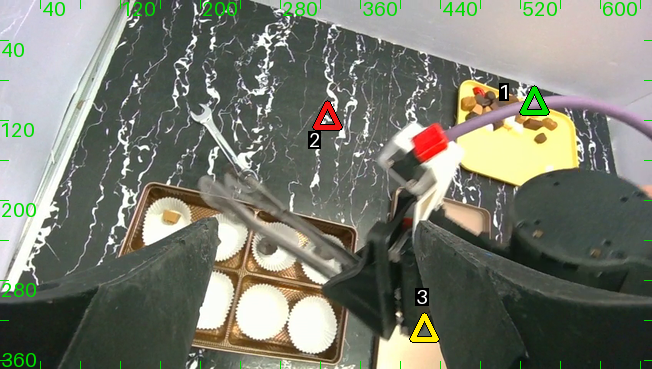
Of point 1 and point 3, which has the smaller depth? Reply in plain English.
Point 1 is closer.

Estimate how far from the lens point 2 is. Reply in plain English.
Maybe 634 millimetres.

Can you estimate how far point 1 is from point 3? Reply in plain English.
~177 millimetres

